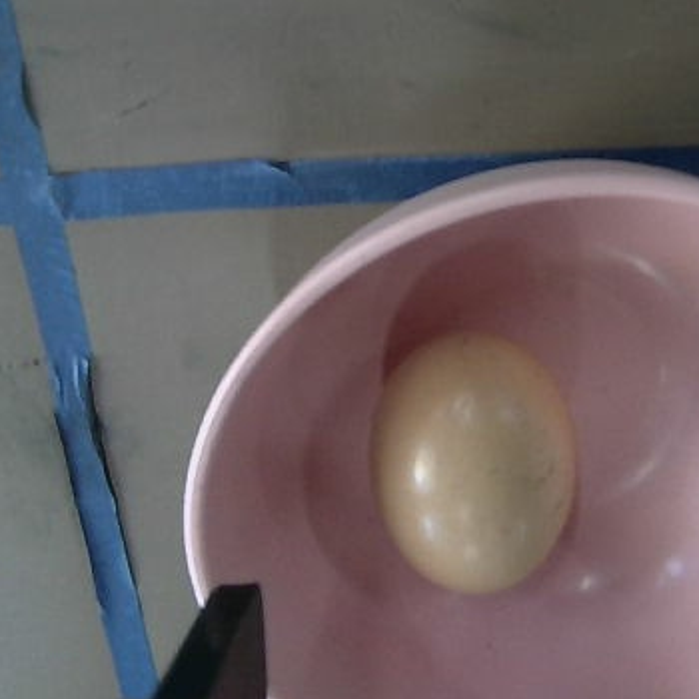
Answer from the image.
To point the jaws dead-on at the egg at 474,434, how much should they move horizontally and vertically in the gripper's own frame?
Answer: 1.1 cm left, 2.4 cm up
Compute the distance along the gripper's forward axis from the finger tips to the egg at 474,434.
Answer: Around 2.2 cm
